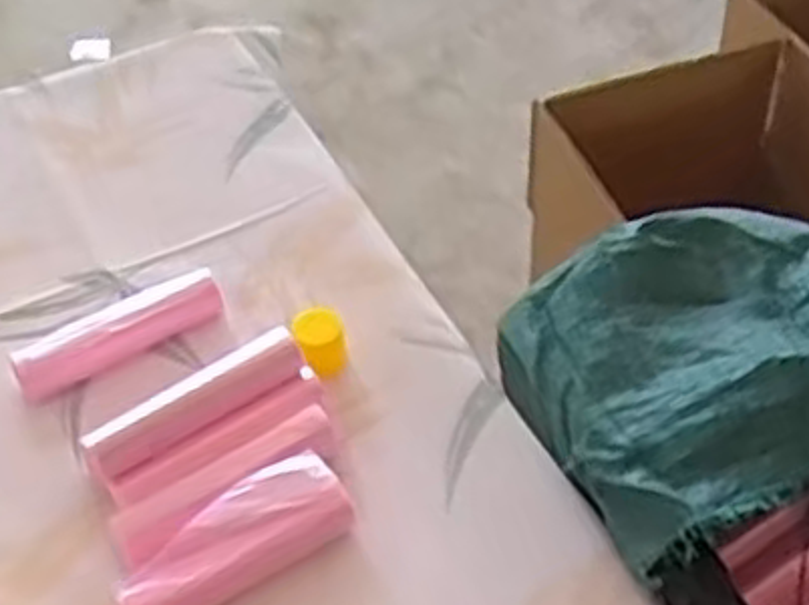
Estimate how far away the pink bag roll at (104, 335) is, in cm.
69.7
